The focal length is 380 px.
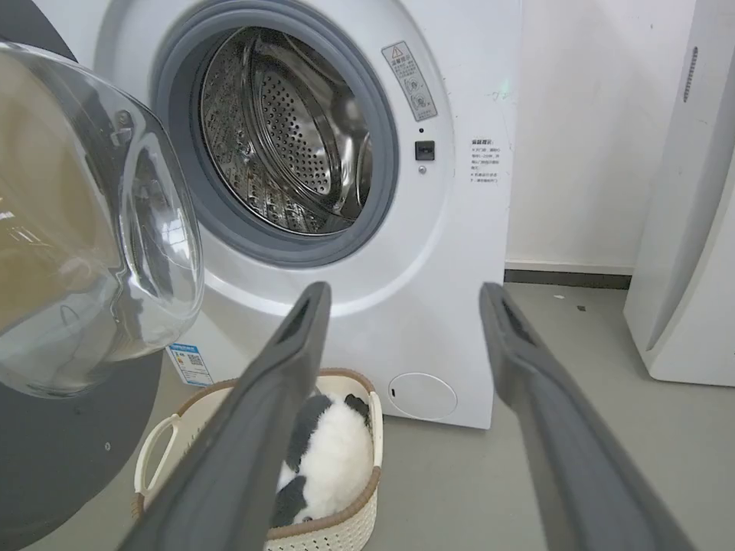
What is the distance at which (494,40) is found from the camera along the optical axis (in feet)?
1.105

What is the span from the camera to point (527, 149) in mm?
837

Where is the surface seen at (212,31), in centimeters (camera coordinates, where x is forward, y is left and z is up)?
(43.3, 17.6, 27.8)

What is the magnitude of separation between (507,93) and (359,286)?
0.313m

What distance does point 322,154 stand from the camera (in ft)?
2.808

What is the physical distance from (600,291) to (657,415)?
39.9 cm

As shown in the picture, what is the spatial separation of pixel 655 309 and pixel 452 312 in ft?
1.431

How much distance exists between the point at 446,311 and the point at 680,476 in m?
0.445

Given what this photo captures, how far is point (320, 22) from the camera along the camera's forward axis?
39.3 centimetres

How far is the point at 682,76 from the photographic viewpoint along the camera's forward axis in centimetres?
55.6

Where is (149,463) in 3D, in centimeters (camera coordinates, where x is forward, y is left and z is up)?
(50.2, 28.0, -24.2)

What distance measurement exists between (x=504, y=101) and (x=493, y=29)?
64mm

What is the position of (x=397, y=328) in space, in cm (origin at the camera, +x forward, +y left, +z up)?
(55.1, -4.5, -7.7)

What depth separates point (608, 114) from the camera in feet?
2.469

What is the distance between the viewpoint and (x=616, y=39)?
2.267ft

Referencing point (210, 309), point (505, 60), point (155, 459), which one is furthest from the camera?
point (210, 309)

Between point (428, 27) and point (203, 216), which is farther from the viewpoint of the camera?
point (203, 216)

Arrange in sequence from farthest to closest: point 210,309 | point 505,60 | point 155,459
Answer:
point 210,309
point 155,459
point 505,60

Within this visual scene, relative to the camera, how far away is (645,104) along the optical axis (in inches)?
28.45

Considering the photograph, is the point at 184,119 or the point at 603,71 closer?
the point at 184,119

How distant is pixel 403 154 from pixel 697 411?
2.242 ft

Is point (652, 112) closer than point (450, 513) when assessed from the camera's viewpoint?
No

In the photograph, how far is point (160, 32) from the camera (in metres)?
0.455
